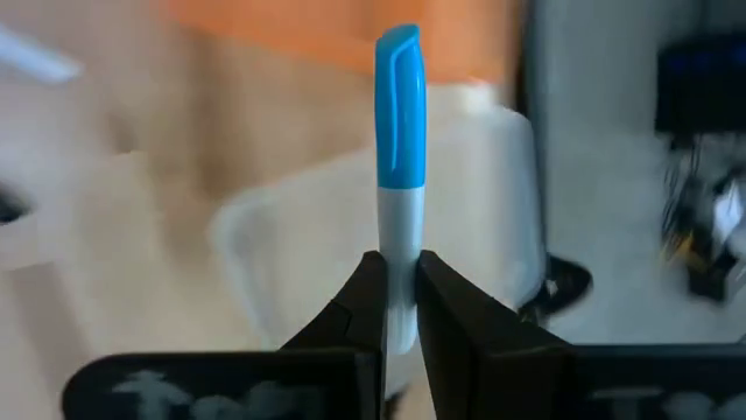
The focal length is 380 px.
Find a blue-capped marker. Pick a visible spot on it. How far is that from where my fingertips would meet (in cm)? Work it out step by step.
Where the fingertips would meet: at (408, 273), depth ≈ 10.9 cm
Blue-capped marker: at (400, 68), depth ≈ 8.5 cm
Forward = object depth − fingertip depth = 8.5 − 10.9 = -2.4 cm
Right of the fingertips ≈ -0.4 cm
Down from the fingertips ≈ -5.0 cm
Straight-line distance = √(forward² + right² + down²) = √((-2.4)² + (-0.4)² + (-5.0)²) = 5.6 cm
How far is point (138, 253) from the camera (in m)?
0.193
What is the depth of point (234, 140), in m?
0.209
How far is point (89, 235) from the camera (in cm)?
18.1
